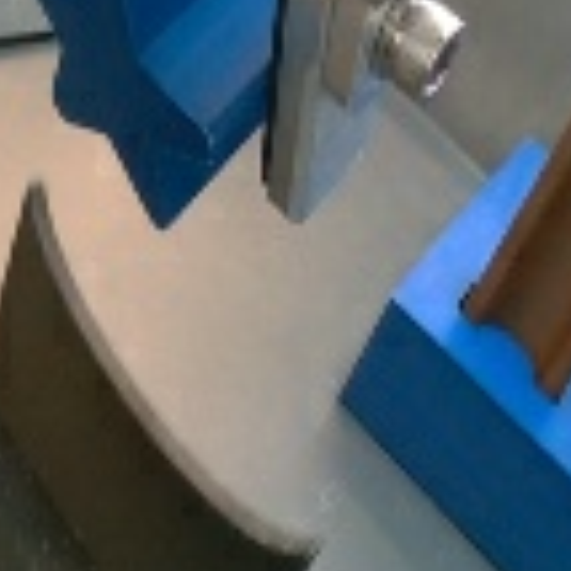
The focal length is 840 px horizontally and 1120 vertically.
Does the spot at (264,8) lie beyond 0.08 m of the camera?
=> Yes.
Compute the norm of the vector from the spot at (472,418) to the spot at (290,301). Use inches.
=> 4 in.
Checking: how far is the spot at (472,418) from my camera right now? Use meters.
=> 0.36 m.
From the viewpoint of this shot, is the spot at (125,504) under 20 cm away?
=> No.
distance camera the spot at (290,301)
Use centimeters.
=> 42 cm.
